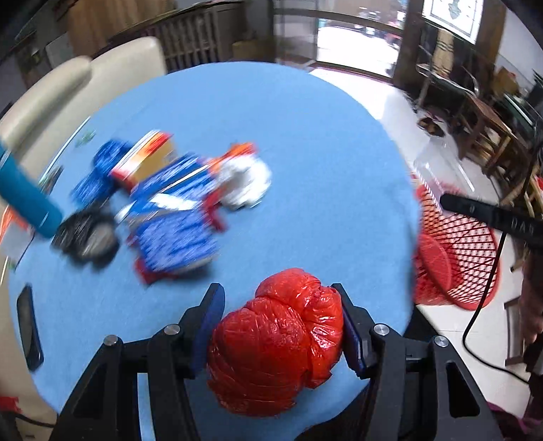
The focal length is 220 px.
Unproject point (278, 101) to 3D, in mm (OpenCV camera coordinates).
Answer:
(11, -210, 343)

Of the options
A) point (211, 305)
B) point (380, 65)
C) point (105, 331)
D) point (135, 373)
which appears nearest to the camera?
point (135, 373)

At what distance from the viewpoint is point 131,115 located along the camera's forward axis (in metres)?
0.37

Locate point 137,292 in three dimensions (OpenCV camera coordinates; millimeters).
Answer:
(-131, 69, 174)

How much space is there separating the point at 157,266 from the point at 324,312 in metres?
0.13

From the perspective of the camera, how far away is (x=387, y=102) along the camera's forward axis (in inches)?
61.64

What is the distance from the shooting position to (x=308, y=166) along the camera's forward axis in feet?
0.83

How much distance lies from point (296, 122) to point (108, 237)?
296mm

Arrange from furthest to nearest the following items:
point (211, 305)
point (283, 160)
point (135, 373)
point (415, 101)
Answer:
point (415, 101), point (283, 160), point (211, 305), point (135, 373)

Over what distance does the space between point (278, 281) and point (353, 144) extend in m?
0.25

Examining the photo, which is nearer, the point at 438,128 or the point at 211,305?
the point at 211,305

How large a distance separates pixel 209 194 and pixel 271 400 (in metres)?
0.17

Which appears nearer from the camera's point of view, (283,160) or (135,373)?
(135,373)

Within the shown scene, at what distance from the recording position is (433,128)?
1.30 meters

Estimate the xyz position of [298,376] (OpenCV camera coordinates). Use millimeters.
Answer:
(11, 62, 70)

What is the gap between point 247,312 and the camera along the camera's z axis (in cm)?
8.5

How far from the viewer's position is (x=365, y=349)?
0.07 metres

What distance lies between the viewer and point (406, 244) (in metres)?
0.20

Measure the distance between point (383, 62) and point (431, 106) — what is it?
0.85 meters

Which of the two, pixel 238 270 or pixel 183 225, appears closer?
pixel 183 225

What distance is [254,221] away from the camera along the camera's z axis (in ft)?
0.70

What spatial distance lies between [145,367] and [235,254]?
5.48 inches

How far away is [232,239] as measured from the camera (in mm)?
203
